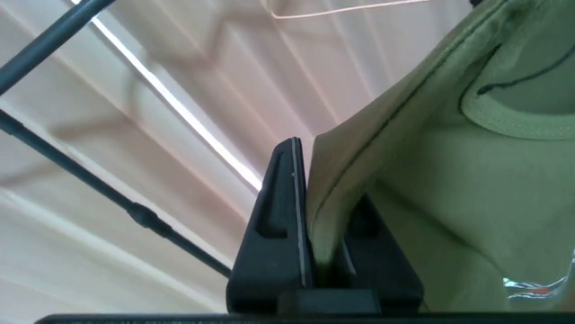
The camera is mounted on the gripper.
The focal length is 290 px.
Operator: Along the viewing direction, how far away is the point at (47, 274)? Measure in cm. Number only.
Robot: 75.2
Operator: Between the point at (149, 36) and the point at (190, 131), what's closest to the camera?
Robot: point at (149, 36)
Operator: So how far away from us is the point at (30, 81) in this picture? Measure in cm. Number only.
Robot: 52.5
Operator: What is the distance between the point at (137, 16) and the point at (159, 40), measured point to point? Measure in cm. Number only.
Robot: 4.9
Operator: Report the depth value at the point at (159, 40). Measure in cm. Number only.
Robot: 54.0
